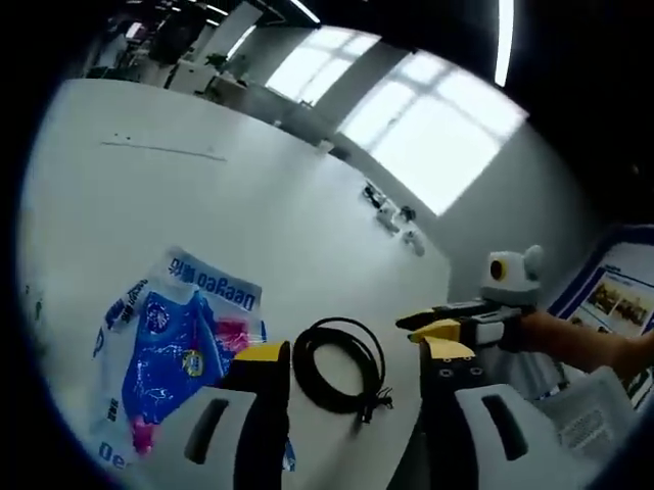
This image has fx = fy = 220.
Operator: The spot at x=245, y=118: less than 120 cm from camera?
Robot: Yes.
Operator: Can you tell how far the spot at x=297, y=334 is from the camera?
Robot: About 21.7 cm.
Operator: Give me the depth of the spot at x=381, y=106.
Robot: About 221.4 cm.
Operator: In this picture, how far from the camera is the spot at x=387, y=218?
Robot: About 89.7 cm.
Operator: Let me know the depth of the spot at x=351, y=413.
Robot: About 17.5 cm.
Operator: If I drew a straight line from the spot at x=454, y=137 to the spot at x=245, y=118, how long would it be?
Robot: About 206.5 cm.
